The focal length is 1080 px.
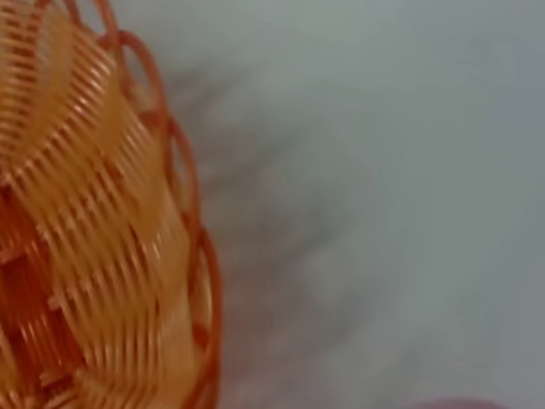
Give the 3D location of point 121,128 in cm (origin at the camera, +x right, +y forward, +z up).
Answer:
(-4.1, 29.2, 2.1)

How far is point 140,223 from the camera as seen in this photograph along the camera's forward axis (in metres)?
0.292

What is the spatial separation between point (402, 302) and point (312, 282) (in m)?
0.025

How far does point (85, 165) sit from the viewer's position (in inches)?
12.10

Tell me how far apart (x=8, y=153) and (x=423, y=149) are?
0.398 ft

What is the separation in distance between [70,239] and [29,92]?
0.049m

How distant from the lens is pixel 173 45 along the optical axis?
1.101ft

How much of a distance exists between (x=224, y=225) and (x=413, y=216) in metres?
0.053

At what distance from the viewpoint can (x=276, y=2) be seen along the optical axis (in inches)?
13.16

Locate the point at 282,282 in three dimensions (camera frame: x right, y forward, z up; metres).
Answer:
(0.003, 0.293, -0.021)

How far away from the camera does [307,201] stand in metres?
0.302

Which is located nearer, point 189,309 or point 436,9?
point 189,309

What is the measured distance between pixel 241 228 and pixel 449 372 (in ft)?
0.231

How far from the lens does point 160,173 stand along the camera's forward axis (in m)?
0.275

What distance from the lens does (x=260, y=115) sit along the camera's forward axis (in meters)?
0.318

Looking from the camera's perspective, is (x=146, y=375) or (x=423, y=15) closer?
(x=146, y=375)

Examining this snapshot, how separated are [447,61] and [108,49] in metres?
0.096

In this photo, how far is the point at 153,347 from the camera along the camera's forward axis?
278mm

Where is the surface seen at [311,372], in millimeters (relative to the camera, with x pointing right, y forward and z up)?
(10, 281, -43)

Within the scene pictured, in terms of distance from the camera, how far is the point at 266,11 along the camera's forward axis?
33.3cm
